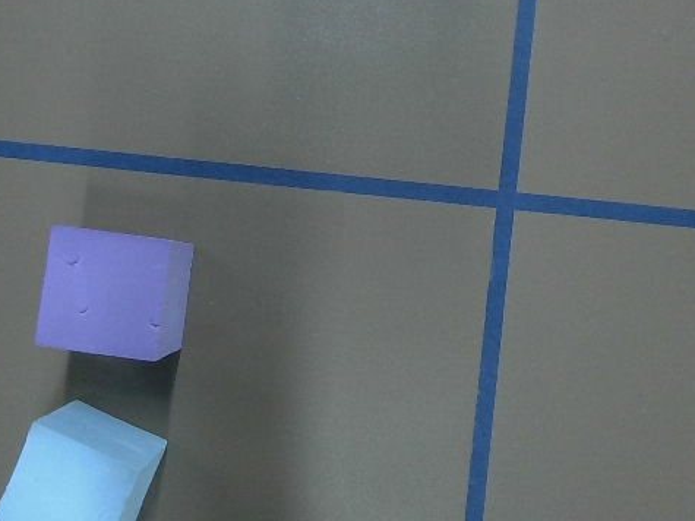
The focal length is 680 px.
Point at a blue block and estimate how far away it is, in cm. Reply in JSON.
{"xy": [69, 507], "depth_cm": 32.5}
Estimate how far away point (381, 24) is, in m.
0.389
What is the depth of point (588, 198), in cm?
37.8
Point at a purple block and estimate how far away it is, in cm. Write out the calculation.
Pixel: (114, 294)
Opposite edges: (106, 355), (123, 235)
Size in the image = √((123 - 106)² + (355 - 235)²) = 121 px
Physical size ≈ 5.9 cm
Distance = focal length · physical size / size in the image = 680 · 5.9 / 121 = 33.2 cm
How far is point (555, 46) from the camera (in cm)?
38.3
